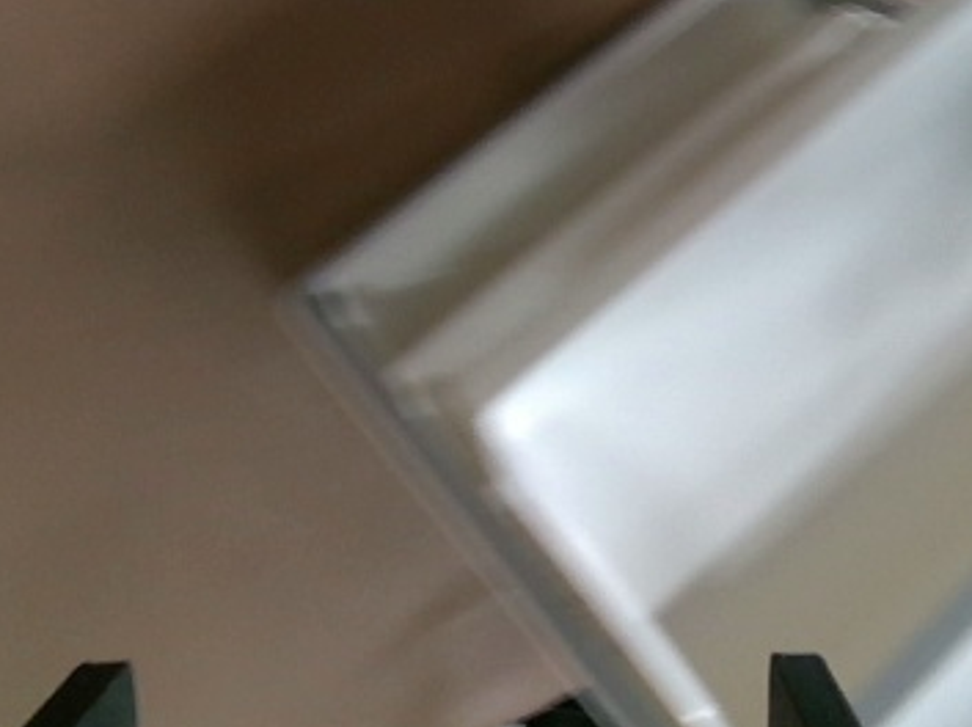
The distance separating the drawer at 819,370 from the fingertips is 200 mm.
